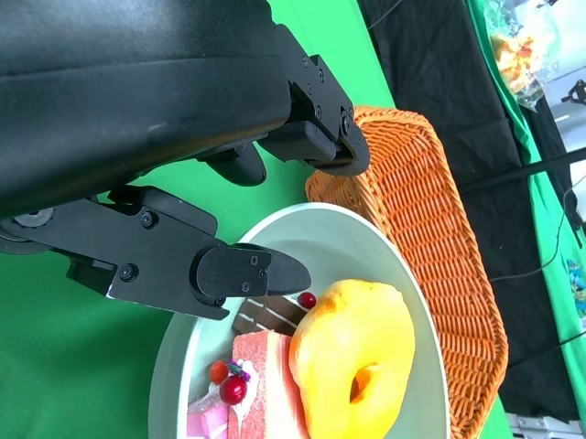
Prompt: Please determine whether the orange wicker basket seen at (430, 210) is closer to the camera than point (555, 411). Answer yes or no.
Response: yes

Prompt: Range to point (20, 348) (cm)? No need to be exact. Number only.
Response: 17

Prompt: the depth at point (450, 379) (cm)? No need to be exact. Number only.
Response: 38

Prompt: Tell me the distance between the orange wicker basket seen at (430, 210) and point (450, 379). [cm] No need to be exact. Number only.
Response: 19

Prompt: Say the depth of point (52, 272). [cm] No need to be exact. Number only.
Response: 19

Prompt: I need to know if point (552, 150) is closer than 200 centimeters to the camera. Answer yes or no.
Response: yes

Prompt: what is distance of point (357, 150) to the camera
[cm] No need to be exact. Number only.
Response: 16

Prompt: need distance point (552, 150) to point (128, 416)
[cm] No need to be exact. Number only.
Response: 121

